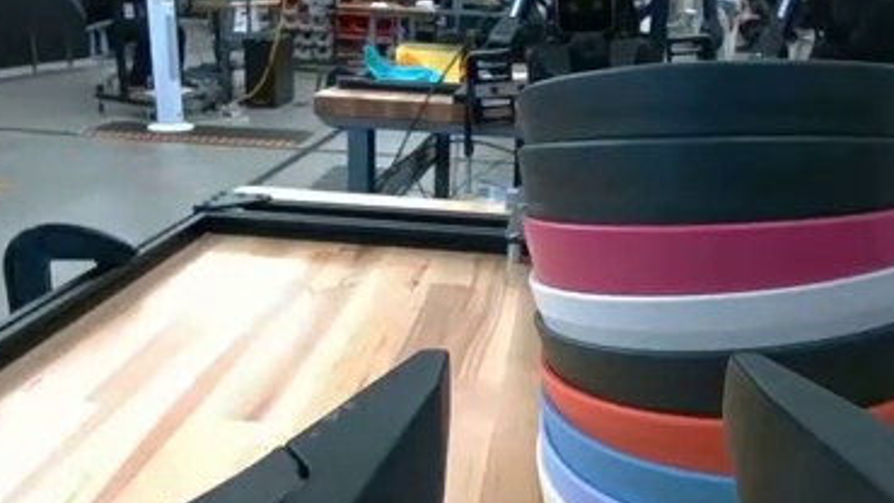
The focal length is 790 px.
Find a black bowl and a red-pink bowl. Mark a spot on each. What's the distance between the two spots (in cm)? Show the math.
Black bowl: pixel (699, 100), depth ≈ 21.6 cm
Red-pink bowl: pixel (752, 257), depth ≈ 21.6 cm
Offset in the image plane ≈ 4.6 cm
Depth offset = 21.6 - 21.6 = 0.0 cm
Straight-line distance = √(offset in the image plane² + depth offset²) = √(4.6² + 0.0²) = 4.6 cm
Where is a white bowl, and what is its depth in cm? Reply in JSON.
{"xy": [752, 320], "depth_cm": 21.7}
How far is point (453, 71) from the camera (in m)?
2.153
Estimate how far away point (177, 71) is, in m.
5.399
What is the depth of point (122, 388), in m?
0.486
